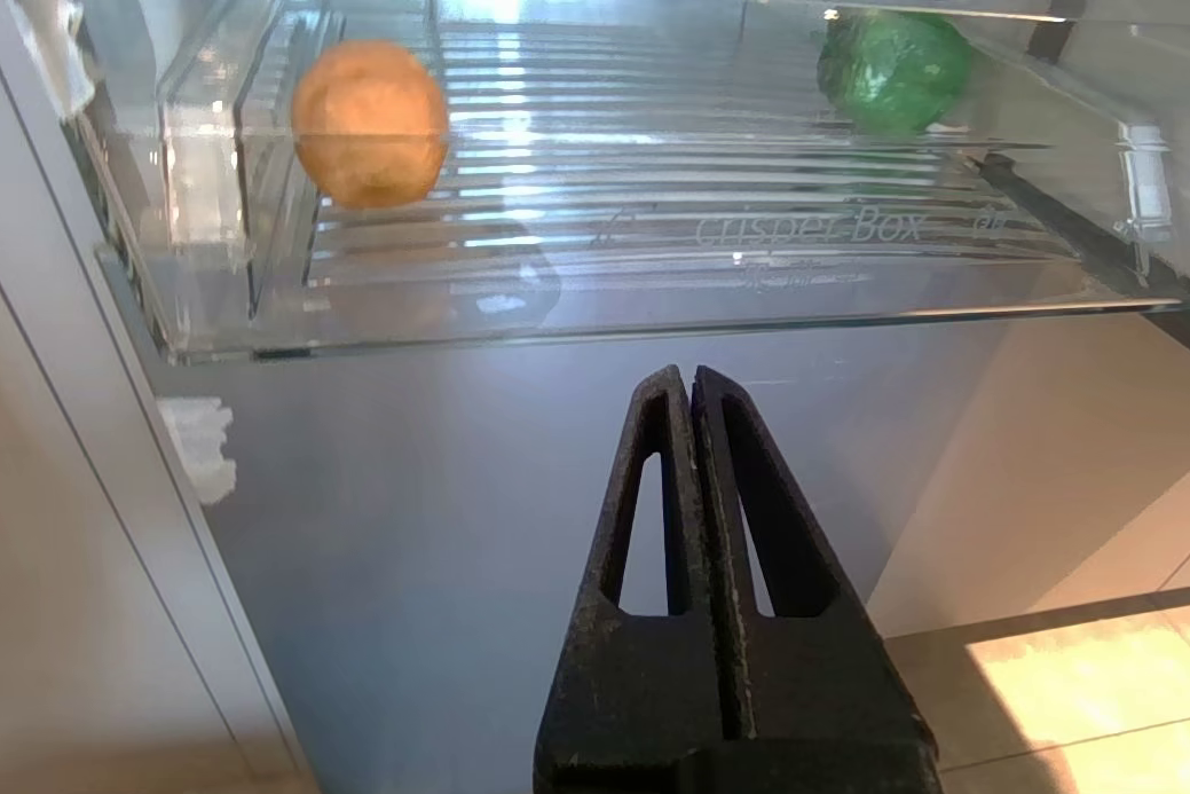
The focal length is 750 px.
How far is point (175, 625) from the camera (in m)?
0.712
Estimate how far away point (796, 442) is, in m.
0.602
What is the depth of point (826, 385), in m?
0.572
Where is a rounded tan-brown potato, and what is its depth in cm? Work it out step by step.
Location: (371, 124)
Opposite edges: (292, 124), (447, 124)
Apparent size = 447 - 292 = 155 px
True size: about 6.0 cm
Depth = focal length * true size / apparent size = 750 * 6.0 / 155 = 29.0 cm
